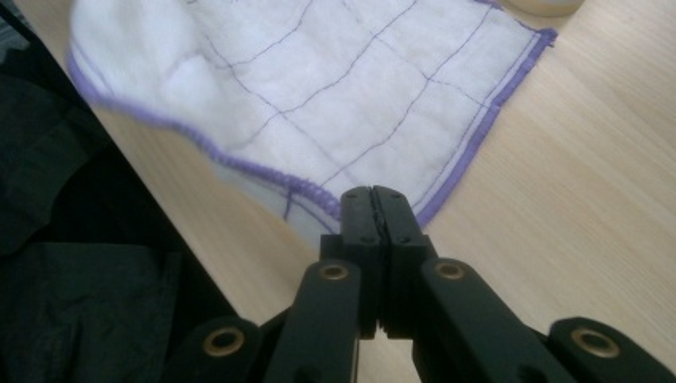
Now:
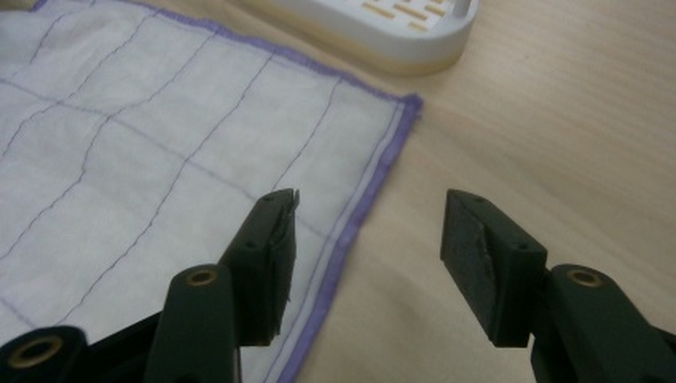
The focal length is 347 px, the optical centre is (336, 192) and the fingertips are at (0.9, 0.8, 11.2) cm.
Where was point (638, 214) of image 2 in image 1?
out of view
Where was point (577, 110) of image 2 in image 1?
[666, 65]
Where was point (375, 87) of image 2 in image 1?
[516, 18]
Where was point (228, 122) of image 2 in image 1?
[405, 17]
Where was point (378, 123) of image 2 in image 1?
[519, 43]
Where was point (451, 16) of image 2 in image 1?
out of view
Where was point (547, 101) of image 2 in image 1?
[643, 53]
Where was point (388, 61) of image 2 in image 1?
out of view
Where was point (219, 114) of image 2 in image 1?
[397, 10]
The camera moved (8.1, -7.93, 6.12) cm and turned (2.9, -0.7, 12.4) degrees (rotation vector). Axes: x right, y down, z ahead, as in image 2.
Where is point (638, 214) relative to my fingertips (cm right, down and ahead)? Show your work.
Same point in image 1: out of view, so can't triangulate
Depth by eye ≈ 15.0 cm
Right of the camera ≈ 13.2 cm
Down from the camera ≈ 0.9 cm
Offset = (right, down, depth) - fingertips = (13.2, 0.9, 15.0) - (0.9, 0.8, 11.2) = (12.3, 0.1, 3.8) cm
Would the fingertips close on that exact spot? no
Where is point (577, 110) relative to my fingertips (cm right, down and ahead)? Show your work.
Same point in image 1: (666, 65)
Lens distortion: small
With the camera's turn undone = (666, 65) rotated by (-2.9, 0.7, -12.4) degrees = (634, 16)
Shift in y = 16 - 110 = -94 px
Pixels from centre = 16 - 192 = -176 px
Depth = (focal length × move down - pixels from centre × move ahead) / shift = (347 × (-7.93) - (-176) × 6.12) / (-94) = (-2751.71 - (-1077.12)) / (-94) = -1674.59 / (-94) = 17.8 cm
Right of the camera ≈ 12.5 cm
Down from the camera ≈ -4.3 cm
Offset = (right, down, depth) - fingertips = (12.5, -4.3, 17.8) - (0.9, 0.8, 11.2) = (11.6, -5.1, 6.6) cm
Would the fingertips close on that exact spot? no
